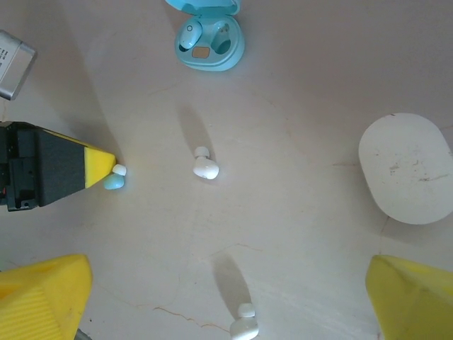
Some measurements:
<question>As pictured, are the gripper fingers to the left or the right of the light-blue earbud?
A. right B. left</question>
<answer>A. right</answer>
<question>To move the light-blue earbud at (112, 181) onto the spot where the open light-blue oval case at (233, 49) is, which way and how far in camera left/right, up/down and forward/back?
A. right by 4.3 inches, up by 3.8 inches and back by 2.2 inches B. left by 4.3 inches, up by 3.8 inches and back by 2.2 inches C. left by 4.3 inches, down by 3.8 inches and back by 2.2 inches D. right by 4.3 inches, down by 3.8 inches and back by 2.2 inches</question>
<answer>A. right by 4.3 inches, up by 3.8 inches and back by 2.2 inches</answer>
